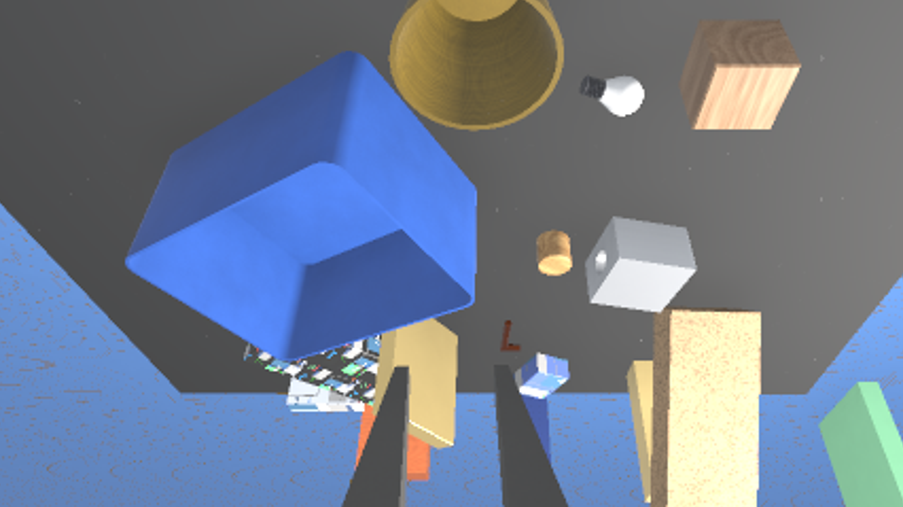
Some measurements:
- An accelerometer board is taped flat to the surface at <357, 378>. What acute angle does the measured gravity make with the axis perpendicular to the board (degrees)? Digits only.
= 0
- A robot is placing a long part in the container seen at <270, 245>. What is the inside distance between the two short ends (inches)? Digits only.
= 7
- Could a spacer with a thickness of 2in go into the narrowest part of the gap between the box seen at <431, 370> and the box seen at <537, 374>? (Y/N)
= Y.
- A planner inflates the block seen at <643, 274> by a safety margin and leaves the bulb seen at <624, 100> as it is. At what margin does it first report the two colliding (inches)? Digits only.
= 5
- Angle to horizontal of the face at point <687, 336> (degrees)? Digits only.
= 53
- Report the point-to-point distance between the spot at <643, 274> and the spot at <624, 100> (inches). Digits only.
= 6
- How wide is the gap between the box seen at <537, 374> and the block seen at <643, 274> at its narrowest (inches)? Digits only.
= 6
